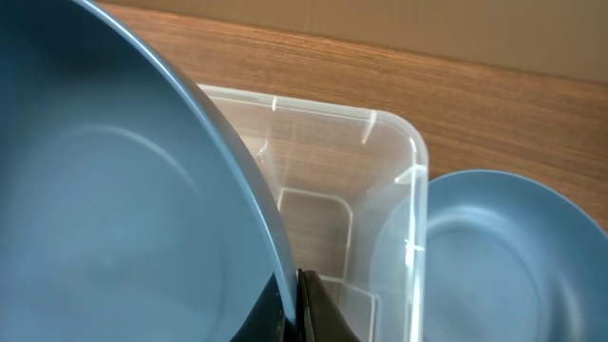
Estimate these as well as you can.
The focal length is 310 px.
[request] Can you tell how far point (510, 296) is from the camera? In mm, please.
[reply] 268 millimetres
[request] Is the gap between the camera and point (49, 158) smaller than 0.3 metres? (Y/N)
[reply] Y
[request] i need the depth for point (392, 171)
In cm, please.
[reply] 18.8 centimetres
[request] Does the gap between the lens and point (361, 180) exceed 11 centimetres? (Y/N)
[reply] Y
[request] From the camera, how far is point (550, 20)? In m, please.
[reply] 0.289 metres
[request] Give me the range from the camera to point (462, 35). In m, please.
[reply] 0.323 metres
